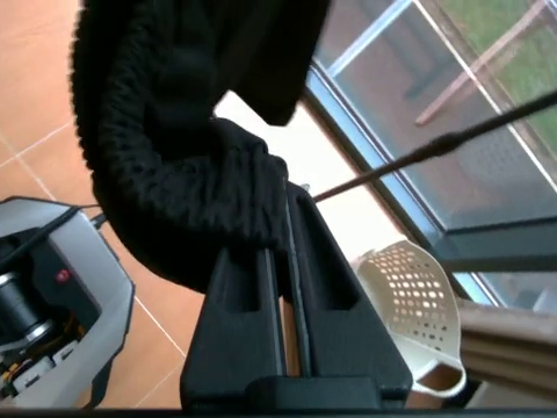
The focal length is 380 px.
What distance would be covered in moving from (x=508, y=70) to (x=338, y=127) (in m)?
0.586

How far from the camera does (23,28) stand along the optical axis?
1171 mm

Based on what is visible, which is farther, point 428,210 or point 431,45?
point 428,210

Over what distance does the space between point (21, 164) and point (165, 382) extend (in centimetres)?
82.4

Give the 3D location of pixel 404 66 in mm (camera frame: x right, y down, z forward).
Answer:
(389, -444, 1214)

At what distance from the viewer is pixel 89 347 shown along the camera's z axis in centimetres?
87.9

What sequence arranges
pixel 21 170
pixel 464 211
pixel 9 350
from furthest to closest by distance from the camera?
pixel 464 211 → pixel 21 170 → pixel 9 350

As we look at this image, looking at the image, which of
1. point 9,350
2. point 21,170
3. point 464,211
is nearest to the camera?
point 9,350

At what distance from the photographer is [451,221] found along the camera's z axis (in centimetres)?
152.5

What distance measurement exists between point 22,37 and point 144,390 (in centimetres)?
121.6

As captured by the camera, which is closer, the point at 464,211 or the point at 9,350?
the point at 9,350

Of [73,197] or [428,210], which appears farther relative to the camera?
[428,210]

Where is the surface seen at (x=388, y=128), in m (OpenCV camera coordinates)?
(0.401, -0.299, 1.440)

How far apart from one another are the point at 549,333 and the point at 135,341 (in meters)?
1.191

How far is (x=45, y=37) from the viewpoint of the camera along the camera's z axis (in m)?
1.191

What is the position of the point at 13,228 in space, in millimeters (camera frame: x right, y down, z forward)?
(-639, 46, 846)

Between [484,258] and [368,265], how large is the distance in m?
0.367

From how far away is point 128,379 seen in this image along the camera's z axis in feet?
3.684

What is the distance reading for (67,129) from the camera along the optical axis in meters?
1.168

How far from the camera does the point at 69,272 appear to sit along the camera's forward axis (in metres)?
0.876

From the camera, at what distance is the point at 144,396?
113.1 cm

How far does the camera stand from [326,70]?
145.3 cm

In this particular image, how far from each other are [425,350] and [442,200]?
22.18 inches
